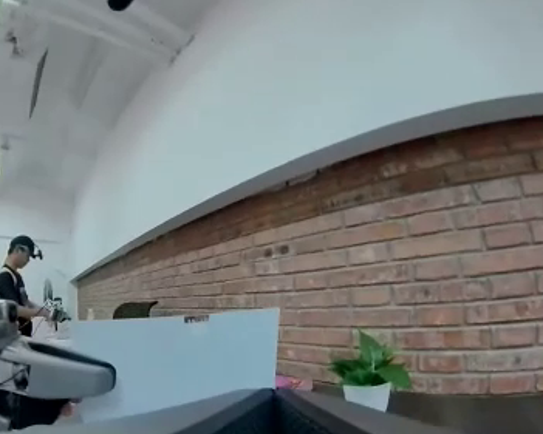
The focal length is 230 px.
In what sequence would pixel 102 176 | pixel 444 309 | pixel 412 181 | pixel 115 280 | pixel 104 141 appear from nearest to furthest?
pixel 444 309, pixel 412 181, pixel 115 280, pixel 102 176, pixel 104 141

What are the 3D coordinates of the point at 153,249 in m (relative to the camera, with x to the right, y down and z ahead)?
(-0.767, 0.187, 1.425)

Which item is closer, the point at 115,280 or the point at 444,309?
the point at 444,309

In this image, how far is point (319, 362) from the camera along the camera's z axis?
0.60 metres

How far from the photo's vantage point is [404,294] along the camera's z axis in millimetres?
522

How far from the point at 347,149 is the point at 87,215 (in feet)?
10.80

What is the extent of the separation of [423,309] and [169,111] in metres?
1.61

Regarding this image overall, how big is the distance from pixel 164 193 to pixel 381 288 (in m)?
1.08

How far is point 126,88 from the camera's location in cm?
220.5

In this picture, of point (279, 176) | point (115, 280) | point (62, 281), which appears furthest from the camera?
point (62, 281)

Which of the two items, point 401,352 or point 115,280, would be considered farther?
point 115,280

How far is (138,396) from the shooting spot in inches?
5.65

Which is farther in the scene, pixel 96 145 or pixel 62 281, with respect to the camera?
pixel 62 281

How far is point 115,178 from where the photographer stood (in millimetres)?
1912

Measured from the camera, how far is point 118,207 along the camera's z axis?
1676 mm

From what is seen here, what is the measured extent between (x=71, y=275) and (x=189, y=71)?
3.58 metres

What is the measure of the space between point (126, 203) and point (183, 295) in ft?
2.94

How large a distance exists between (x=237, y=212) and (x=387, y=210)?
1.936 feet

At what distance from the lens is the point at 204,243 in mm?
1082

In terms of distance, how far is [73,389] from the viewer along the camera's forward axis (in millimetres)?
118

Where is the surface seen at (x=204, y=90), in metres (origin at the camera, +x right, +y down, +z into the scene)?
(-0.329, -0.649, 1.142)

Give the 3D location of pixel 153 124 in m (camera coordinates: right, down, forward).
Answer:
(-0.792, -0.661, 1.524)

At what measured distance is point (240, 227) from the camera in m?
0.95
